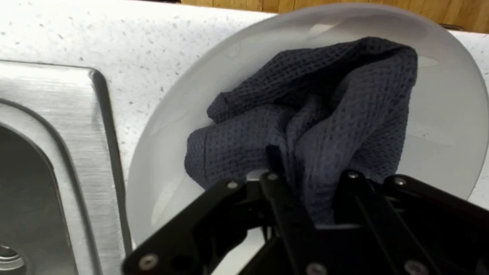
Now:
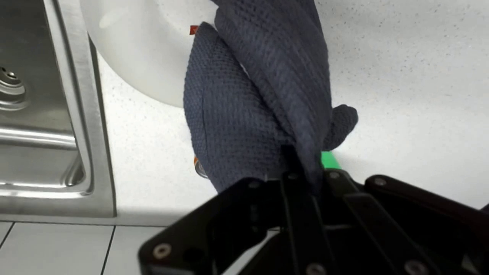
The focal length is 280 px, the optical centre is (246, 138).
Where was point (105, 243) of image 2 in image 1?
out of view
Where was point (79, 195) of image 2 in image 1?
out of view
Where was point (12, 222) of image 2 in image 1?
out of view
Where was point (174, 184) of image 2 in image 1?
out of view
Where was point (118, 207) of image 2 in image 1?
out of view
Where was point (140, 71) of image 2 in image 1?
hidden
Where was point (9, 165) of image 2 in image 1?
out of view
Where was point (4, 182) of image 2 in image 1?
out of view
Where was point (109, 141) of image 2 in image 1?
out of view
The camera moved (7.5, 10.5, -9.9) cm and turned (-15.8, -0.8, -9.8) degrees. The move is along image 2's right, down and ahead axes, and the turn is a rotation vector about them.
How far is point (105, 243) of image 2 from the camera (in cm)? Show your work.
Match in image 1: out of view, so can't triangulate
Depth by eye ≈ 68.0 cm
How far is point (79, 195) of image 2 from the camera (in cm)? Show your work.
Match in image 1: out of view, so can't triangulate
Depth by eye ≈ 59.2 cm
